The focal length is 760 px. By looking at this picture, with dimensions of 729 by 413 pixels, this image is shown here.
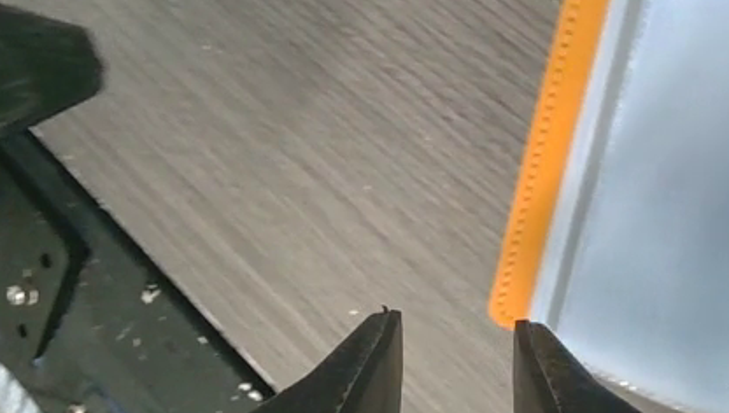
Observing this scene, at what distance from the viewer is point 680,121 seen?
0.15 metres

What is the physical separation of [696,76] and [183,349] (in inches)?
8.06

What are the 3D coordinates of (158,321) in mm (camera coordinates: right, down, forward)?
(-74, 43, 289)

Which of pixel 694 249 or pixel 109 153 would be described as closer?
pixel 694 249

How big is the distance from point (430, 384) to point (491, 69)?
0.09m

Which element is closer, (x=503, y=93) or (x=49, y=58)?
(x=49, y=58)

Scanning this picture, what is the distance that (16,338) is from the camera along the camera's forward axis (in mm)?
335

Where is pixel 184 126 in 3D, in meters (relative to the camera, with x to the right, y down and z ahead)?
(-0.058, -0.026, 0.264)

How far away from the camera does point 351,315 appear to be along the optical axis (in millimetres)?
234

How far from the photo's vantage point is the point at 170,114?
266 mm

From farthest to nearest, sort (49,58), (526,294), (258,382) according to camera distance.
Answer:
(258,382)
(526,294)
(49,58)

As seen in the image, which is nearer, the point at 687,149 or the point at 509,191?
the point at 687,149

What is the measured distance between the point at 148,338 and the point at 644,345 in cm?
19.4

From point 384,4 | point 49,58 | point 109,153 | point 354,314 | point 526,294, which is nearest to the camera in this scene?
point 49,58

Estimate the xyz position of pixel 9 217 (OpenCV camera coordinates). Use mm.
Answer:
(-138, 5, 318)

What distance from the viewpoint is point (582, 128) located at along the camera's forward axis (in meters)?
0.17

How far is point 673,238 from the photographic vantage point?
15.7 centimetres

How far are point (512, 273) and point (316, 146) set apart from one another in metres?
0.07

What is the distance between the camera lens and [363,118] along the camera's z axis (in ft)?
0.72

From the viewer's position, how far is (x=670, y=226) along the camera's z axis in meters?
0.16

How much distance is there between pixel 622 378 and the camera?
16.9 centimetres

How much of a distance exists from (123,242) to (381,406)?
197 millimetres

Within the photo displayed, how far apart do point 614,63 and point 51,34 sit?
0.11 m
